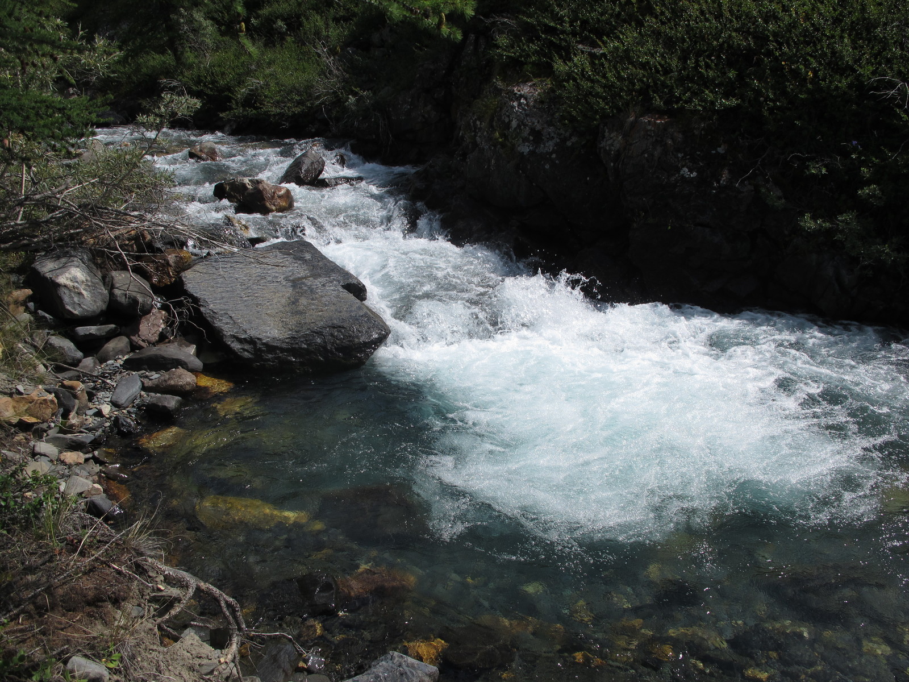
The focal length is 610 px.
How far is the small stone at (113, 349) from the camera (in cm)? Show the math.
Edge pixels: (96, 356), (130, 342)
True size ≈ 39.8 cm
Apparent size = √((130 - 96)² + (356 - 342)²) = 37 px
Depth = focal length · true size / apparent size = 610 · 39.8 / 37 = 656.2 cm
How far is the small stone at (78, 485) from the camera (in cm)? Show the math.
Edge pixels: (64, 485), (92, 485)
True size ≈ 21.1 cm
Apparent size = 92 - 64 = 28 px
Depth = focal length · true size / apparent size = 610 · 21.1 / 28 = 459.7 cm
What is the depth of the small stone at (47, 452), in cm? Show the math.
Edge pixels: (32, 445), (59, 453)
True size ≈ 23.3 cm
Apparent size = √((59 - 32)² + (453 - 445)²) = 28 px
Depth = focal length · true size / apparent size = 610 · 23.3 / 28 = 507.6 cm
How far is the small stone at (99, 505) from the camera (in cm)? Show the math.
Edge pixels: (86, 504), (112, 504)
True size ≈ 19.3 cm
Apparent size = 112 - 86 = 26 px
Depth = focal length · true size / apparent size = 610 · 19.3 / 26 = 452.8 cm
